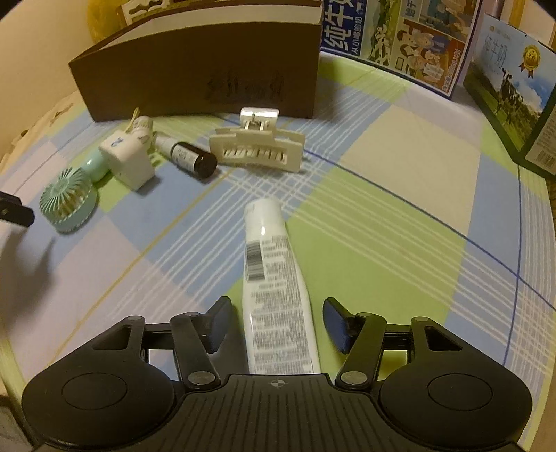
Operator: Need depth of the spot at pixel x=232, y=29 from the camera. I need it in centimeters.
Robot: About 19.0 centimeters
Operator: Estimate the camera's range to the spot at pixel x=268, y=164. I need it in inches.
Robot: About 9.1 inches
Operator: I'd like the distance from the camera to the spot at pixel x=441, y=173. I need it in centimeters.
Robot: About 23.8 centimeters
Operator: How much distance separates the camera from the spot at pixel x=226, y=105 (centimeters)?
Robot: About 27.7 centimeters
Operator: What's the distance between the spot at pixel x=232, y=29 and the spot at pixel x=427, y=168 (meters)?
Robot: About 0.248 meters
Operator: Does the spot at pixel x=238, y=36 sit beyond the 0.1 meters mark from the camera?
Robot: Yes
